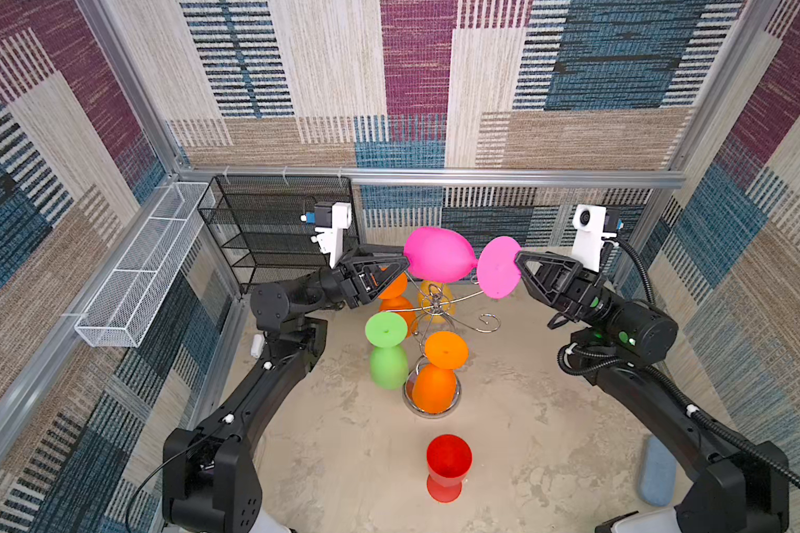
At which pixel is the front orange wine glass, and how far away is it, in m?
(434, 389), 0.730 m
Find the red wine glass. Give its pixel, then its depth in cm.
(449, 457), 80.8 cm
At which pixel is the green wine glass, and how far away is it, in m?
(388, 367), 0.775 m
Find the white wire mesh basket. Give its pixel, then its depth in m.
(124, 308), 0.720 m
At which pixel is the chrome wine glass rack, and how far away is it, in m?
(434, 414), 0.965 m
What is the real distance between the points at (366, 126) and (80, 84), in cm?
51.7
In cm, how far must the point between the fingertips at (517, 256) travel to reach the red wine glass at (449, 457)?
47.6
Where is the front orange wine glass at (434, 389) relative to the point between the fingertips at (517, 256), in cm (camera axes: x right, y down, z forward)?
-9.1, 20.7, 23.1
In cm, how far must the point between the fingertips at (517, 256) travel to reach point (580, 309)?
10.3
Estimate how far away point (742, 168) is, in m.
0.79
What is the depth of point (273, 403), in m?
0.53
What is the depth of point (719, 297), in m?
0.86
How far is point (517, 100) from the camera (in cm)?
85.8
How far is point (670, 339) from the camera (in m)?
0.50
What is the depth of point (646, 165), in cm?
98.8
